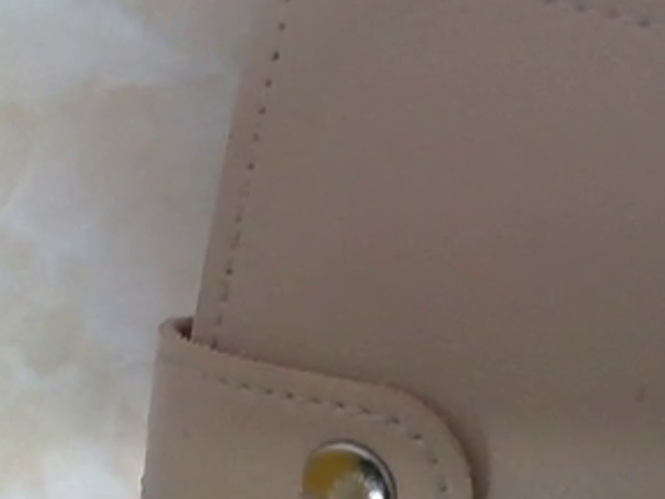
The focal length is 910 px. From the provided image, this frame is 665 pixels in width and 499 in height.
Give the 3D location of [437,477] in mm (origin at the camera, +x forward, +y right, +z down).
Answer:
(79, 9, 20)

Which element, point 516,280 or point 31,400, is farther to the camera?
point 31,400

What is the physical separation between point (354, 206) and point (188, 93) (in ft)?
0.151

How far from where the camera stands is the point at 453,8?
0.248 ft

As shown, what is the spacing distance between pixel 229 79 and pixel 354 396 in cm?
5.1

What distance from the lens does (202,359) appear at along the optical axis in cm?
8.6

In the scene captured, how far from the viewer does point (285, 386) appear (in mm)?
83

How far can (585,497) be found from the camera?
0.077m

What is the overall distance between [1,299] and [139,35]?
0.147ft

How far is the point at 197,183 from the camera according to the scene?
12.0 centimetres

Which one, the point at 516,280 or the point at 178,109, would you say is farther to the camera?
the point at 178,109

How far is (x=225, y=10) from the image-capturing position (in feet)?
0.375

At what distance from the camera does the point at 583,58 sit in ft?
0.237

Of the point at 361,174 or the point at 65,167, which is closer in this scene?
the point at 361,174

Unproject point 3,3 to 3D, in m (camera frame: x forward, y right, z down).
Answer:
(0.130, -0.045, -0.034)

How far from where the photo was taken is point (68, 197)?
130 millimetres

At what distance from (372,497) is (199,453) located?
17 millimetres

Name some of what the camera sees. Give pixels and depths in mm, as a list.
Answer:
- card holder (636, 354): 74 mm
